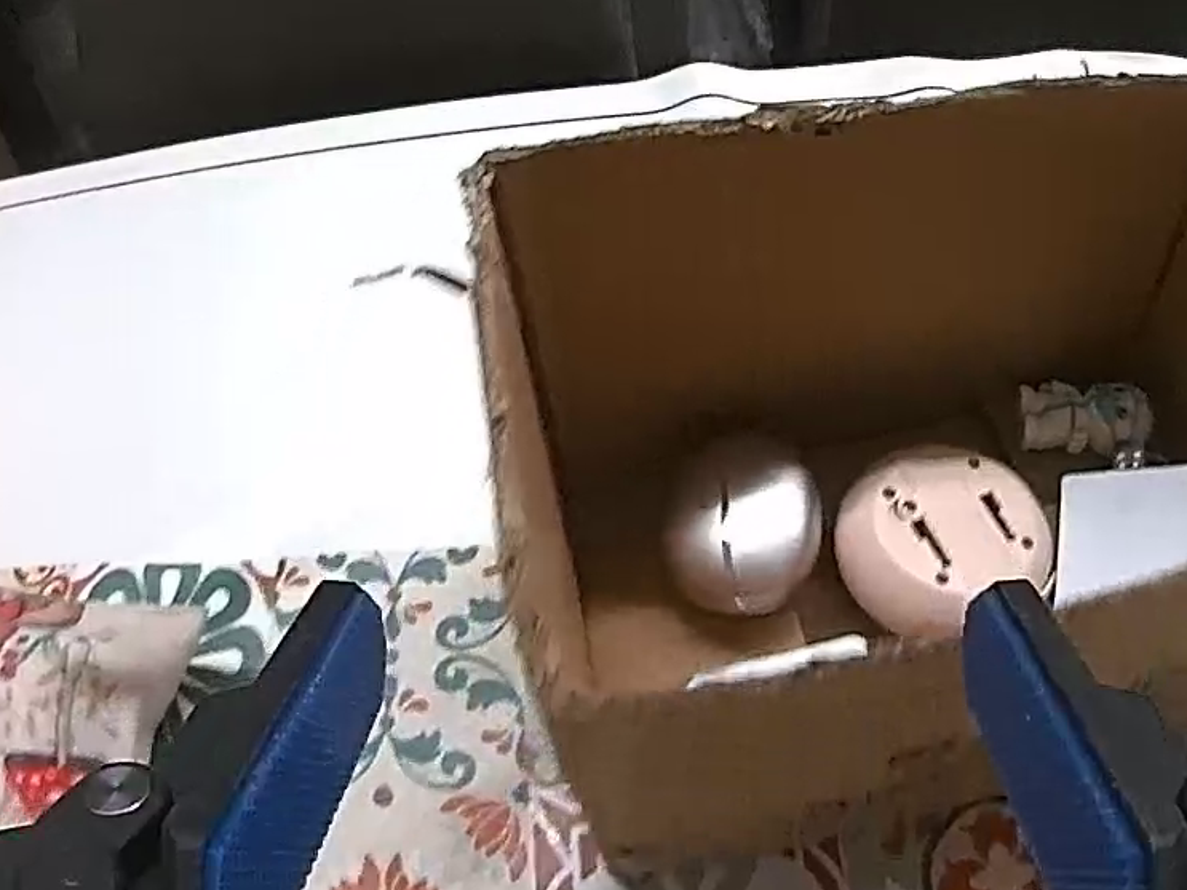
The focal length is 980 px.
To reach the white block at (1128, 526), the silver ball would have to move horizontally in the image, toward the right.
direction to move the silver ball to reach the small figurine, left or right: right
